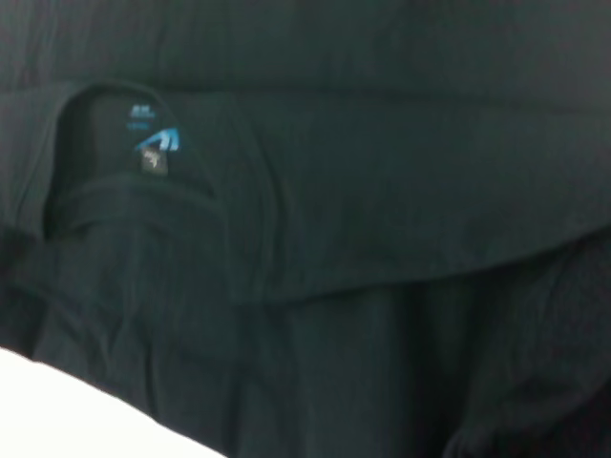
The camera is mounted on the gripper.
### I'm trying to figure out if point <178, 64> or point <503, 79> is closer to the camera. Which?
Point <503, 79>

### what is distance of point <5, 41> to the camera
About 0.431 meters

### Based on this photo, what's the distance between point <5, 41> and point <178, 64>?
About 0.190 meters

